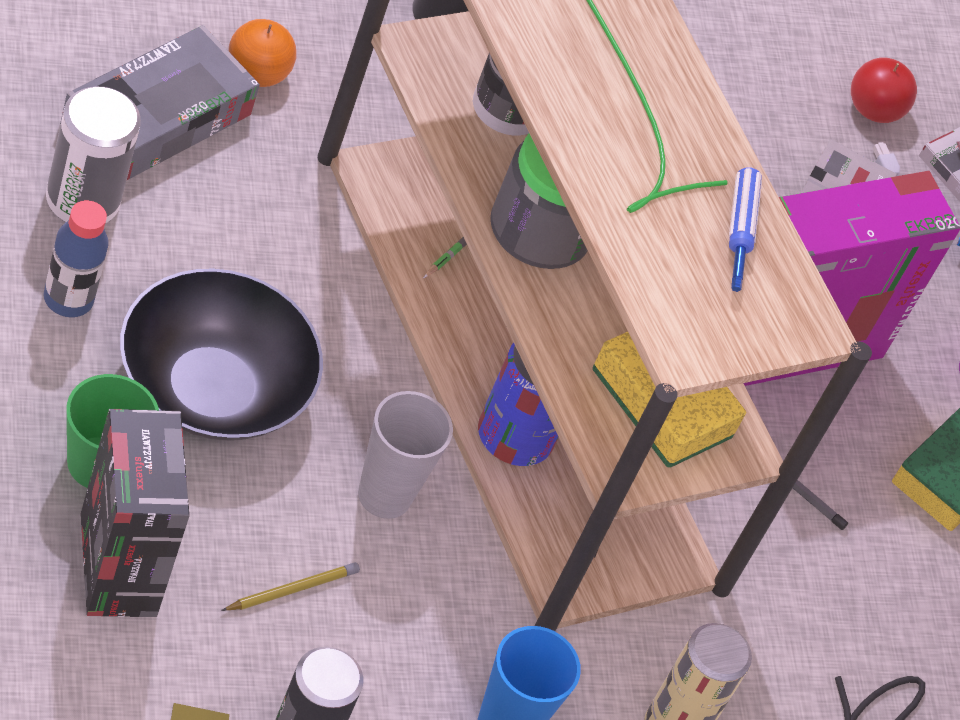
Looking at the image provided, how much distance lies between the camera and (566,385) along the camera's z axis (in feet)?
8.475

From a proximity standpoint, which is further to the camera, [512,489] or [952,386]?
[952,386]

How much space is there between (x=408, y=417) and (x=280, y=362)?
0.146 m

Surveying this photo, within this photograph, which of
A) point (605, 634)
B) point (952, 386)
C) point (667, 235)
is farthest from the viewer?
point (952, 386)

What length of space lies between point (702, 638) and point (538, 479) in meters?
0.268

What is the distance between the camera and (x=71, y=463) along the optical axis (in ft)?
8.601

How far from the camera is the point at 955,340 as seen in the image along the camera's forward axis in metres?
2.961

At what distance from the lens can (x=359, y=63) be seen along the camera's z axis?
2.782 metres

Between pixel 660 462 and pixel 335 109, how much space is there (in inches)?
19.52

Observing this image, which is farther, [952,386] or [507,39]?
[952,386]

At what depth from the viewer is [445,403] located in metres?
2.761

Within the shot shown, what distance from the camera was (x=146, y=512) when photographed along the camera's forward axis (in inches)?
96.38

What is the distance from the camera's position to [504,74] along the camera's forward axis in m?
2.531

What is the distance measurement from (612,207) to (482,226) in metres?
0.211

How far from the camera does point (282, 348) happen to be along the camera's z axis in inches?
107.90

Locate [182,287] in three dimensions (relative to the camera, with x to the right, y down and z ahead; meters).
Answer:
(-0.256, -0.062, 2.730)

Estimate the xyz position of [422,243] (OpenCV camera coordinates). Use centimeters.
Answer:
(-5.2, -10.5, 285.8)
